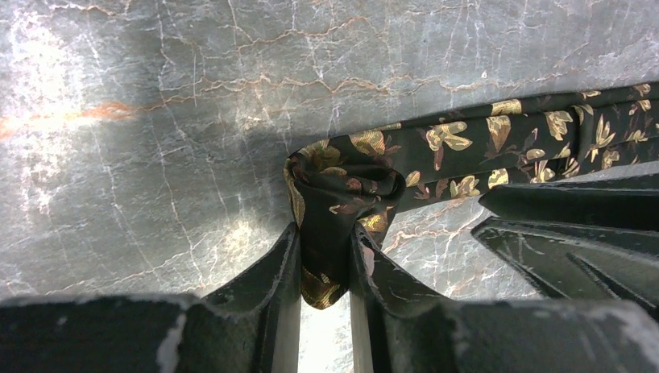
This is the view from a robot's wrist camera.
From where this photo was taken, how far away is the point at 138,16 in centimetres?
The distance between the lens and the point at 138,16 is 11.3 cm.

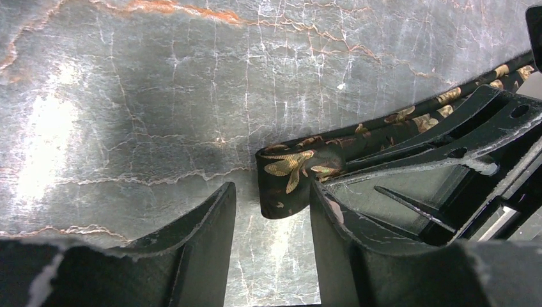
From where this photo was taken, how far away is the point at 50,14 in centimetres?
The distance between the lens and the point at 50,14 is 11.1 cm.

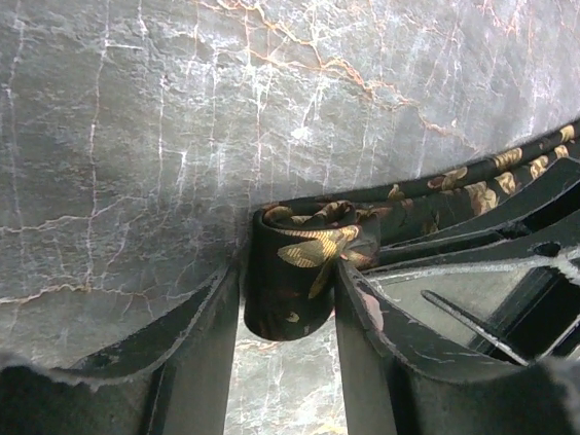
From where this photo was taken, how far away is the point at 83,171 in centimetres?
The distance between the lens and the point at 83,171 is 11.4 cm.

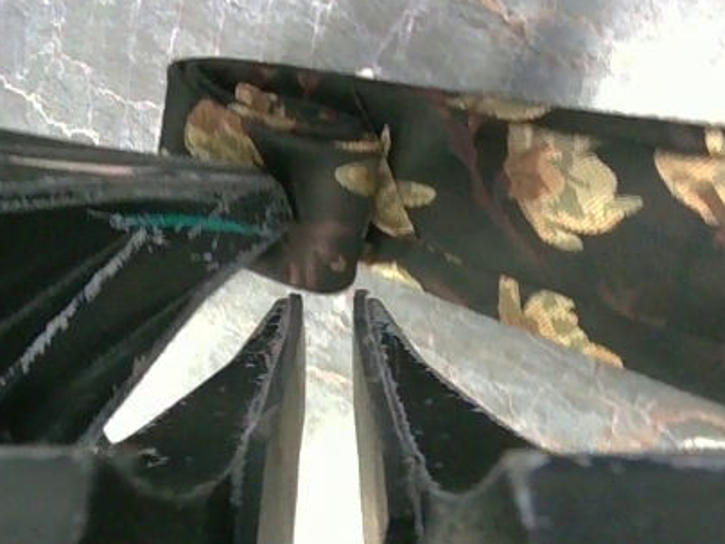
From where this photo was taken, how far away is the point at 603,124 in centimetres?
The distance between the lens and the point at 603,124 is 15.4 cm.

